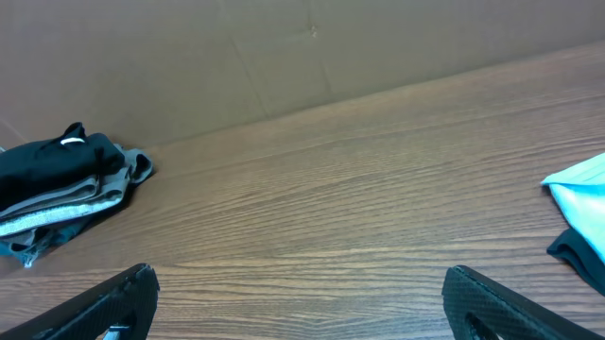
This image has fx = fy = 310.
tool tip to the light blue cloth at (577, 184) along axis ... 167 mm
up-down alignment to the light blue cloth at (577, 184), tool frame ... down by 52 mm
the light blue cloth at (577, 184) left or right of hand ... right
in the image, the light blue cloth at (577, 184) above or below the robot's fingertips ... above
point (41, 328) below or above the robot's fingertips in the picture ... below
